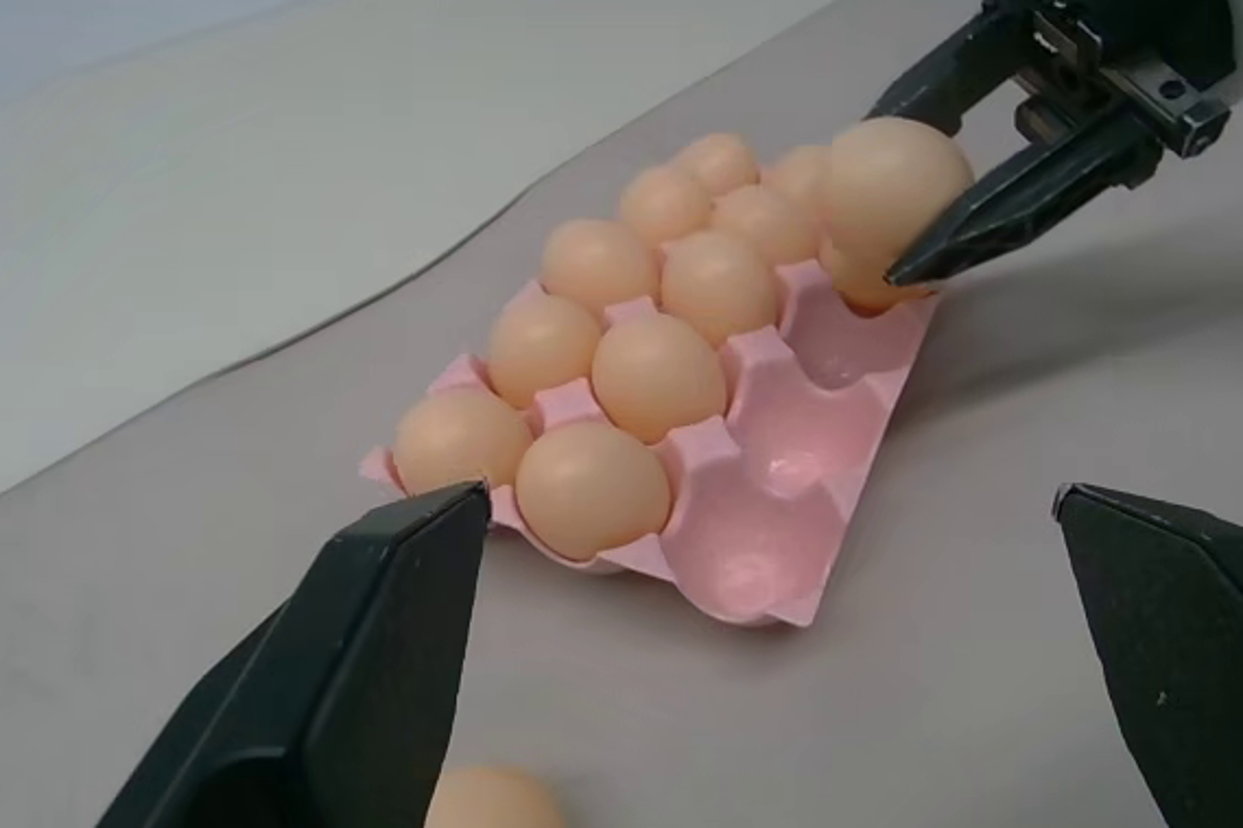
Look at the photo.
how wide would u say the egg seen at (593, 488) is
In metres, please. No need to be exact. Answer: 0.04 m
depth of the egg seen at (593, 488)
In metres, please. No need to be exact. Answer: 0.22 m
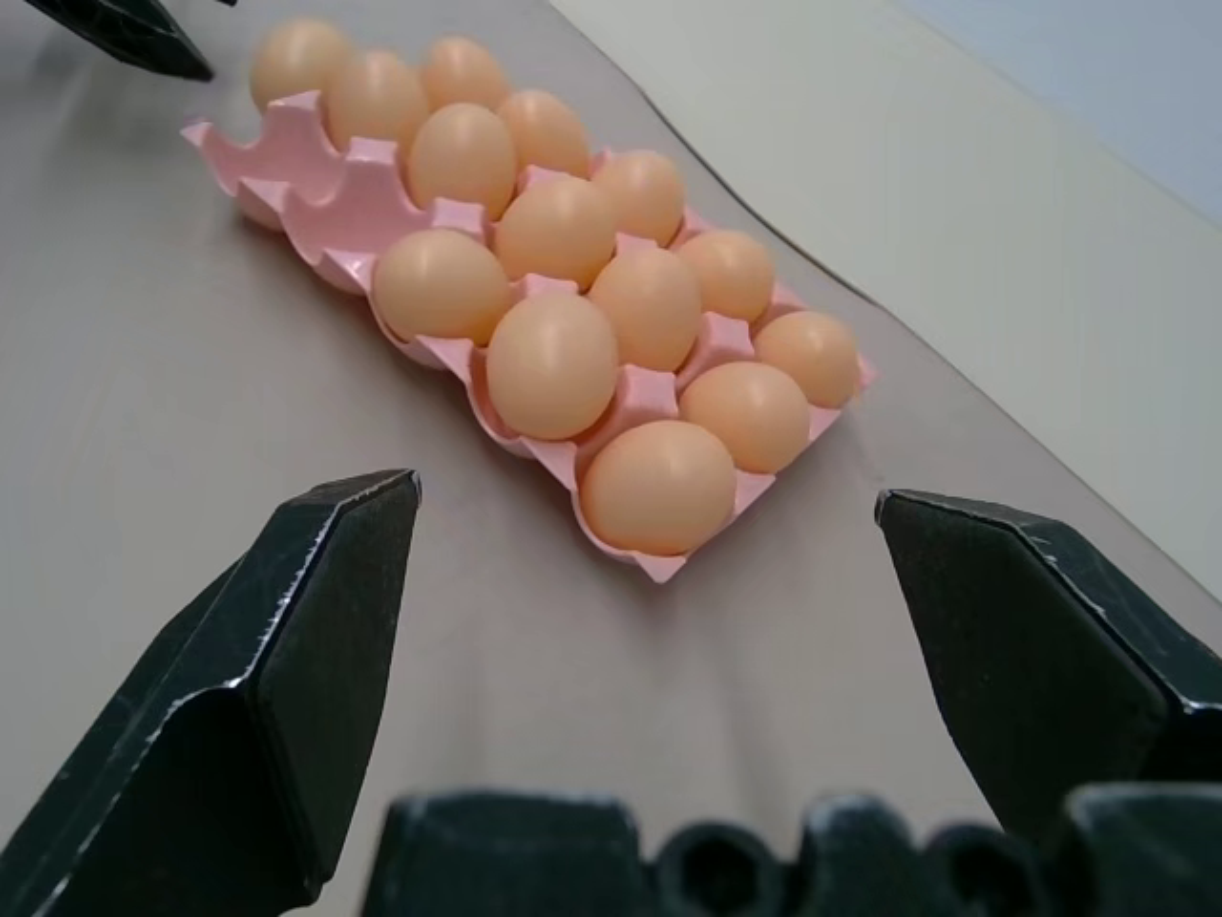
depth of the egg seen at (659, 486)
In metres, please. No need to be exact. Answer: 0.21 m
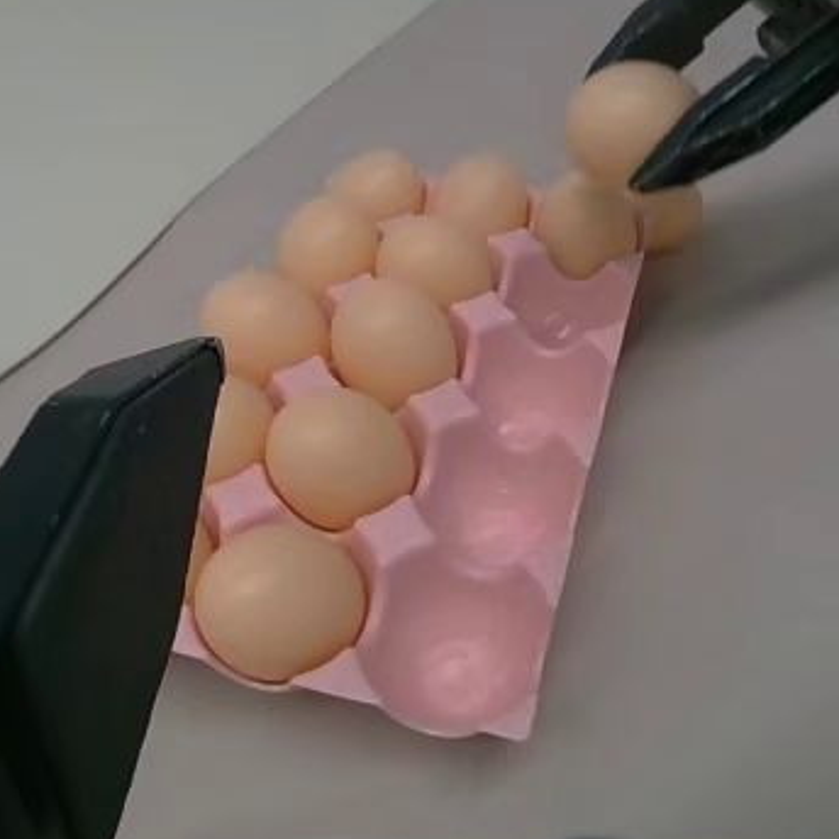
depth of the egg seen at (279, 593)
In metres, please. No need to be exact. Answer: 0.23 m
